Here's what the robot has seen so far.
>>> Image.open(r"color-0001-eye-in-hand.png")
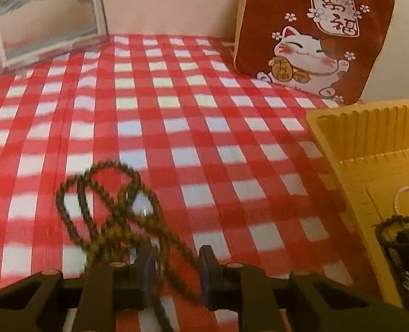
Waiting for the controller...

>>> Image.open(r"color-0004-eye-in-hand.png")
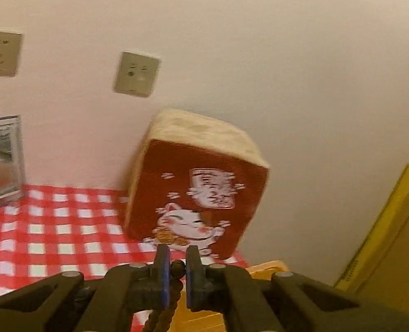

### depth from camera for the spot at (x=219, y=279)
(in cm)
Looks like 10.0 centimeters.

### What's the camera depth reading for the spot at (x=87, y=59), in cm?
Roughly 56.8 centimeters from the viewpoint.

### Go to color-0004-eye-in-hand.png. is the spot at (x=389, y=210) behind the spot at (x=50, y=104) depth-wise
Yes

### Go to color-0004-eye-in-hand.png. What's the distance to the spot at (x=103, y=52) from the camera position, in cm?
Somewhere near 57.6 centimeters.

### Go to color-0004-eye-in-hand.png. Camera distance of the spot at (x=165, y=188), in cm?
55.7 centimeters.

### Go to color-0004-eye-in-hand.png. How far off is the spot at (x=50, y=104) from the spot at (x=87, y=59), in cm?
Around 12.1 centimeters.

